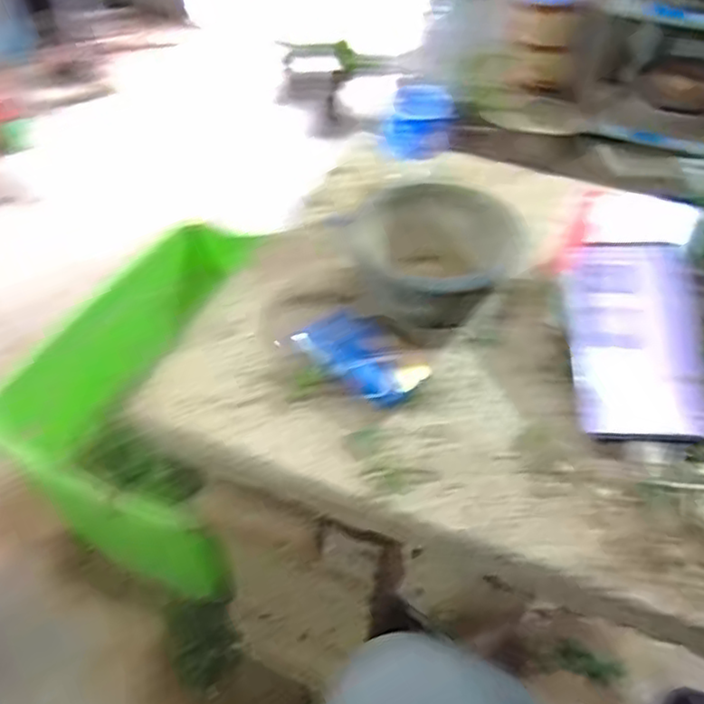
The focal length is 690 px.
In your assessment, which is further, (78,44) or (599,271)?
(78,44)

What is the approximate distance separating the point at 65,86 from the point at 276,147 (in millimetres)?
782

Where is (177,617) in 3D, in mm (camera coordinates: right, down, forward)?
(-266, 406, 1057)

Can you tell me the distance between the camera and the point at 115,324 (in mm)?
1049

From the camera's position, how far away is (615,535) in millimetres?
476

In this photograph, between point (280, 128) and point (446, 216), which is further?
point (280, 128)

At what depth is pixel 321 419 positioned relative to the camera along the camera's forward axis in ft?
1.795

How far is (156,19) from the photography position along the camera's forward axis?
8.526ft

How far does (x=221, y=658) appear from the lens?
0.997 m

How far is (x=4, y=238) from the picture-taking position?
1669 mm

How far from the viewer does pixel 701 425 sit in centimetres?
51.7

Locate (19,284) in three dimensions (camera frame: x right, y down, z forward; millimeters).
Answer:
(-775, -157, 1612)

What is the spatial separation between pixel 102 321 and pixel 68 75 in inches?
64.34

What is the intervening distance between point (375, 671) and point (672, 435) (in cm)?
27.4

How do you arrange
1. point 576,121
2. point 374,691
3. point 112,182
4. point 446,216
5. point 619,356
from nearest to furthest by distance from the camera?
point 374,691
point 619,356
point 446,216
point 112,182
point 576,121

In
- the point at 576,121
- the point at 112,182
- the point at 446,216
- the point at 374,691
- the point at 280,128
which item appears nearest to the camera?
the point at 374,691

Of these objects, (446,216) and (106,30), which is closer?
(446,216)

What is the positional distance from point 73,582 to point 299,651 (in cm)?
44.4

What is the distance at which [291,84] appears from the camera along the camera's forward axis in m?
2.285

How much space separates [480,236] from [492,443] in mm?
220

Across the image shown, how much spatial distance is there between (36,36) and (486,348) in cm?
215.9

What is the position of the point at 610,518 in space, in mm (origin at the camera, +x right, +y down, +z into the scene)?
(181, 116, 484)

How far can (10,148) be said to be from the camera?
1.823 m
